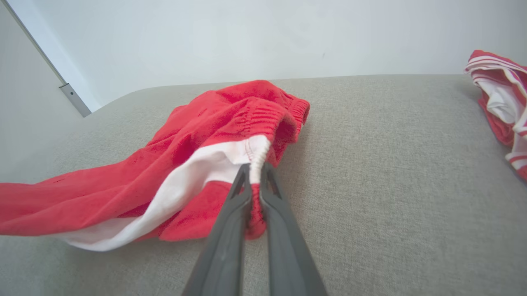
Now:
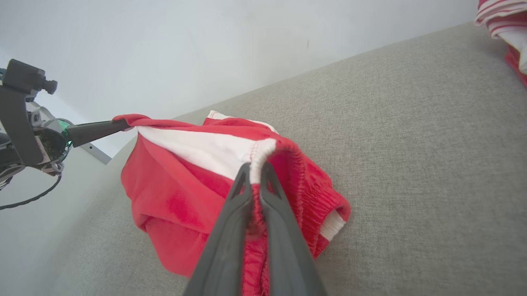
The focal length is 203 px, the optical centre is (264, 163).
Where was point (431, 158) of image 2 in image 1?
[417, 150]
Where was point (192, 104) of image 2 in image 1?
[198, 79]
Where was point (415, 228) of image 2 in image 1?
[401, 189]
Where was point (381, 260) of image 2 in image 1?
[375, 206]
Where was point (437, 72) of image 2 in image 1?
[429, 99]
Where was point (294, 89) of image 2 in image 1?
[310, 86]
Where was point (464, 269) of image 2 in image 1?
[432, 216]
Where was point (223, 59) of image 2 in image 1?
[243, 45]
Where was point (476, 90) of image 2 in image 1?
[454, 116]
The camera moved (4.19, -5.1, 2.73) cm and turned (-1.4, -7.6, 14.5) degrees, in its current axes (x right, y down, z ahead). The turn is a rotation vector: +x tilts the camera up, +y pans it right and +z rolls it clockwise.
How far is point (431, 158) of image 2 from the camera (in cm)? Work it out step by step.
Match in image 1: (417, 150)
Lens distortion: small
Without the rotation = (417, 150) rotated by (1.4, 7.6, -14.5) degrees = (455, 97)
Disparity in y = 97 - 158 = -61 px
Pixels from centre = 97 - 163 = -66 px
Depth = (focal length × move down - pixels from centre × move ahead) / disparity = (203 × (-5.1) - (-66) × 2.73) / (-61) = (-1035.3 - (-180.18)) / (-61) = -855.12 / (-61) = 14.0 cm
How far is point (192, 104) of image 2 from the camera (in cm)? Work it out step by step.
Match in image 1: (198, 79)
Lens distortion: small
Without the rotation = (198, 79) rotated by (1.4, 7.6, -14.5) degrees = (207, 92)
Disparity in x = 207 - 192 = 15 px
Pixels from centre = 207 - 264 = -57 px
Depth = (focal length × move right - pixels from centre × move ahead) / disparity = (203 × 4.19 - (-57) × 2.73) / 15 = (850.57 - (-155.61)) / 15 = 1006.18 / 15 = 67.1 cm
